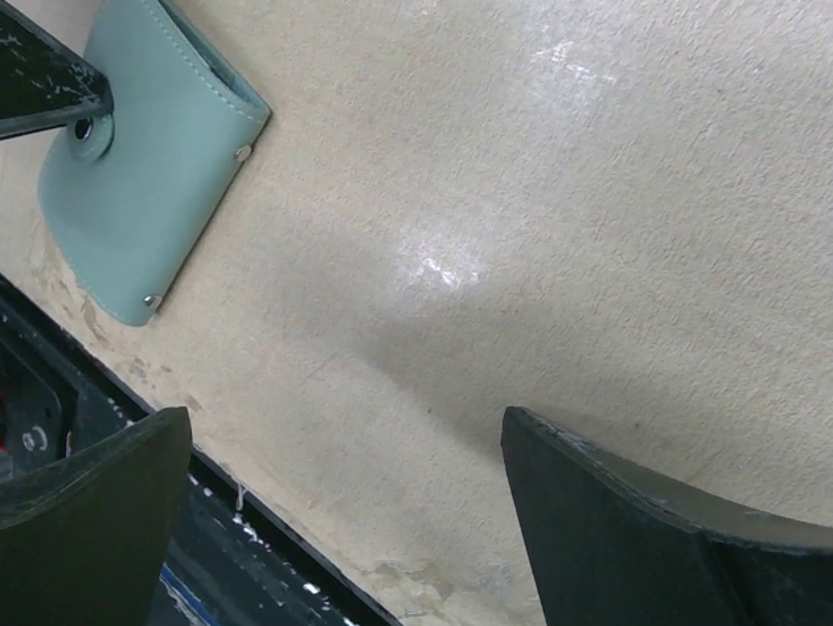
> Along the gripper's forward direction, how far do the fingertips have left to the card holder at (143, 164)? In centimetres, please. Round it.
9 cm.
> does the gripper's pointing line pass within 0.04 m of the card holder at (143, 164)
Nope.
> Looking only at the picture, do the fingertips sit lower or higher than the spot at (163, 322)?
Lower.
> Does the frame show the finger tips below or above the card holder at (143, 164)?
Below.
